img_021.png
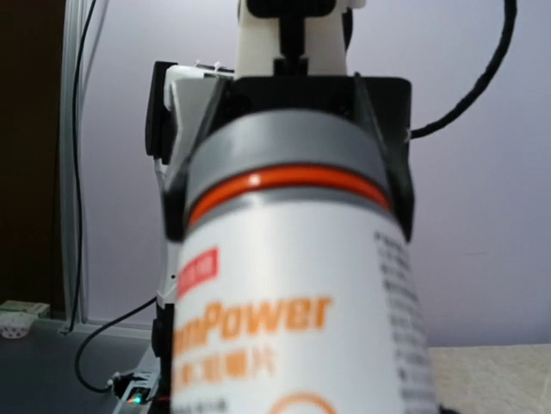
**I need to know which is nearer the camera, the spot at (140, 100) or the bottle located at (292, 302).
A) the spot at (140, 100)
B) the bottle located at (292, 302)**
B) the bottle located at (292, 302)

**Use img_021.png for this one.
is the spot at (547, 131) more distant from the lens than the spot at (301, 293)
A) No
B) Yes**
B) Yes

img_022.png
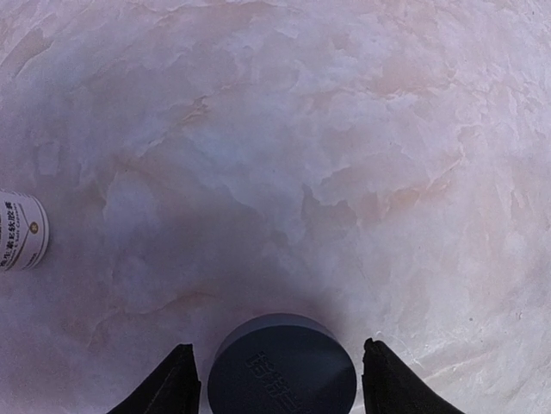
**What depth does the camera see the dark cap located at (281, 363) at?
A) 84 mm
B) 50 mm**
A) 84 mm

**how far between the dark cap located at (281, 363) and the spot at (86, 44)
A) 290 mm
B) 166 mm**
B) 166 mm

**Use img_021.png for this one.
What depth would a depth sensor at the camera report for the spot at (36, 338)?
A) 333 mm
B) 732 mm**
B) 732 mm

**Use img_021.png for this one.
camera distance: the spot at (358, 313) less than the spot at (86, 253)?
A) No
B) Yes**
B) Yes

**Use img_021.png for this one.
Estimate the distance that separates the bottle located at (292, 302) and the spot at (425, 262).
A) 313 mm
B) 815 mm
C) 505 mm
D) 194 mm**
B) 815 mm

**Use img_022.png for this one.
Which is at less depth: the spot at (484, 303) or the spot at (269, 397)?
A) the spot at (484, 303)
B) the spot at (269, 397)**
B) the spot at (269, 397)

